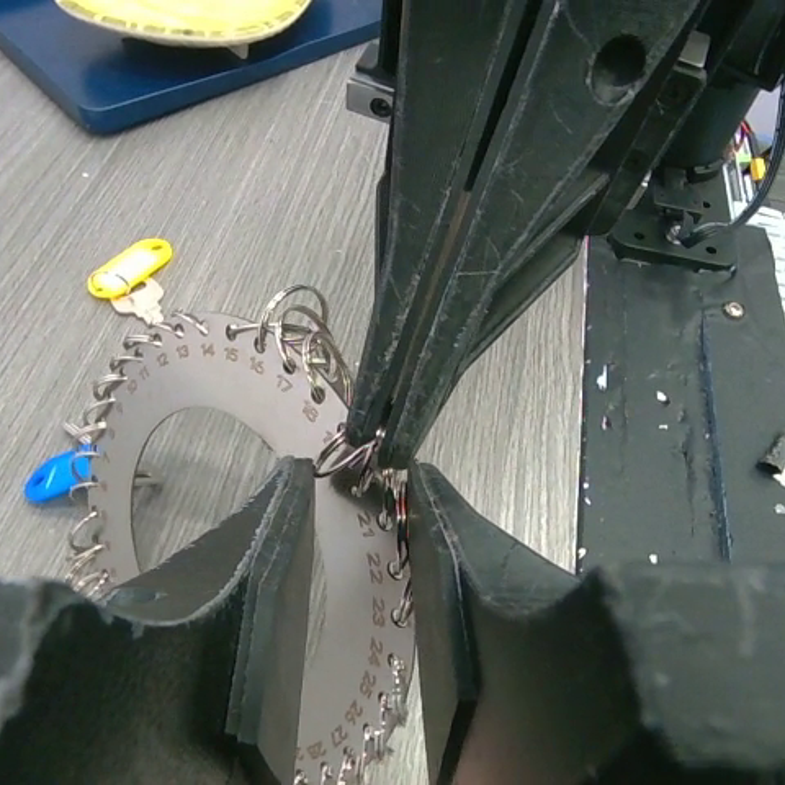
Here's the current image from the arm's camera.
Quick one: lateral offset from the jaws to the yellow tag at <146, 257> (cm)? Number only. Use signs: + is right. -11.1
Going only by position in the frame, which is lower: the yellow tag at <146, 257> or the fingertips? the fingertips
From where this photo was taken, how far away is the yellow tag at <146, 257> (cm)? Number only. 32.7
